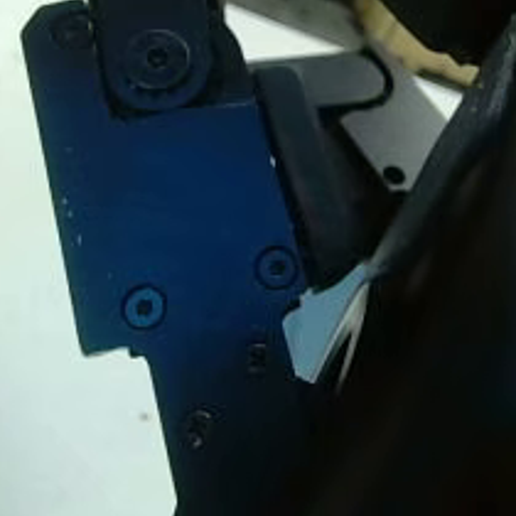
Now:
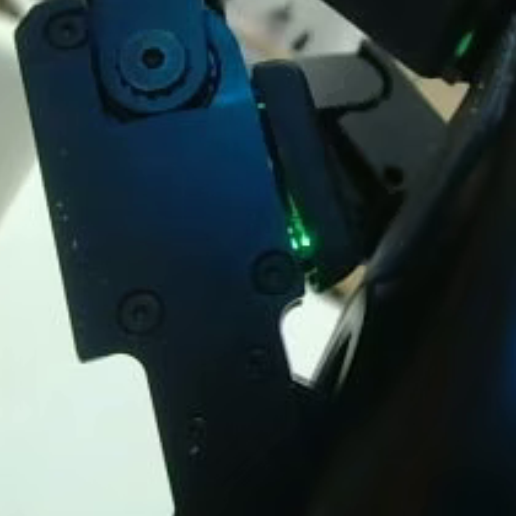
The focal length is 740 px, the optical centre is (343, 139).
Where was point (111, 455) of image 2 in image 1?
hidden
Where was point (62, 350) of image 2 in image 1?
hidden
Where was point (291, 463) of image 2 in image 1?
on the gripper
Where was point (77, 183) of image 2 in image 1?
on the gripper
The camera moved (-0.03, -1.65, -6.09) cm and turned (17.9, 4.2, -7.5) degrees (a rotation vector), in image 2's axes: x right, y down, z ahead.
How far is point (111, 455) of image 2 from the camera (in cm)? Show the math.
In image 1: hidden, so can't triangulate
Depth by eye ≈ 31.4 cm
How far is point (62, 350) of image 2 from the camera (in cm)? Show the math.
In image 1: hidden, so can't triangulate
Depth by eye ≈ 36.3 cm
